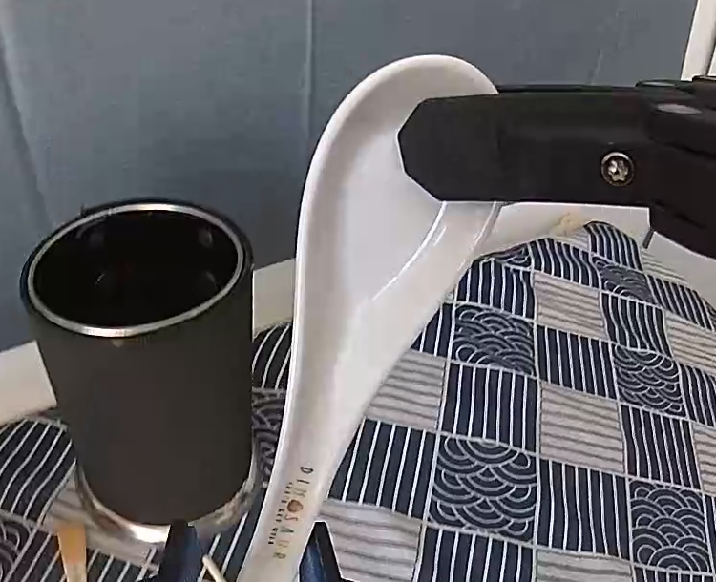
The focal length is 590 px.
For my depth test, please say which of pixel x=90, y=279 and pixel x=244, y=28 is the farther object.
pixel x=244, y=28
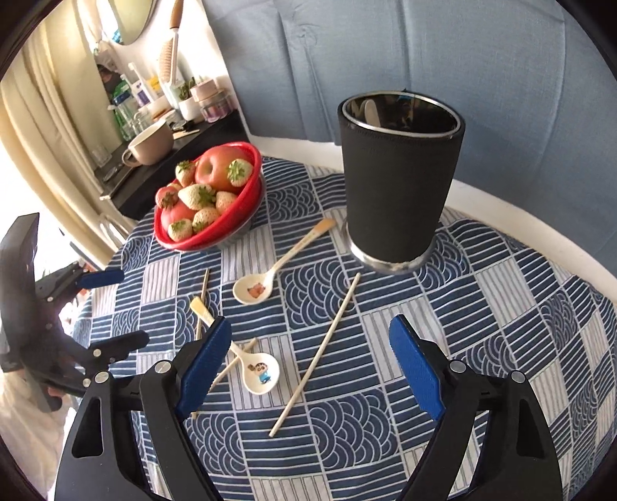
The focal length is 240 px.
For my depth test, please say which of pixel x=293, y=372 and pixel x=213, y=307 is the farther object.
pixel x=213, y=307
